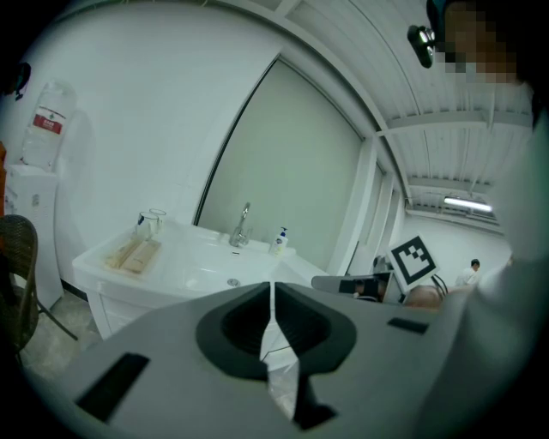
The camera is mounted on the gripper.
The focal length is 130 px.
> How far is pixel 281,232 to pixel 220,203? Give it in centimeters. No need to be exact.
45 cm
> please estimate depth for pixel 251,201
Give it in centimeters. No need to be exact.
94 cm
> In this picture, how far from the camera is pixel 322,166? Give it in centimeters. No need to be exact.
123 cm
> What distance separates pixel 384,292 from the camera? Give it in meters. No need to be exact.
0.13 m
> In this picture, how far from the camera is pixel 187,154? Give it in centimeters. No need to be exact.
56 cm
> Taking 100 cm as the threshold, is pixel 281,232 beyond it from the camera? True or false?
False
